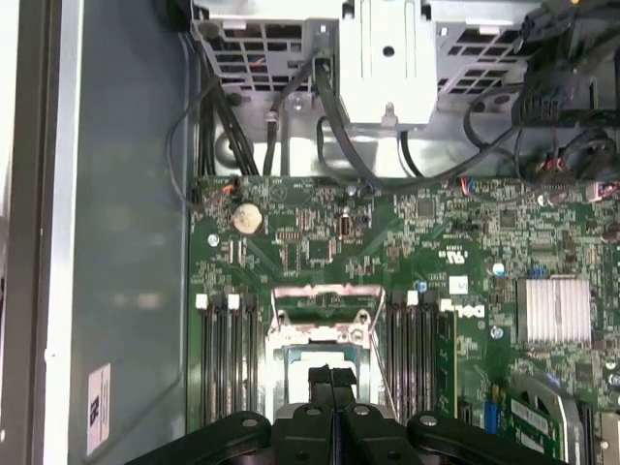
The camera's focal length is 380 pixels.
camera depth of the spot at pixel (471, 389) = 10.4 inches.
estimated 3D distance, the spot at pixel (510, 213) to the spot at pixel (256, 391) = 8.5 inches.
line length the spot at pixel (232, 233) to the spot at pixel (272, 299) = 2.1 inches.
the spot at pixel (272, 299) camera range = 10.4 inches.
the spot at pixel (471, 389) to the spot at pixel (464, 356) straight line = 0.9 inches.
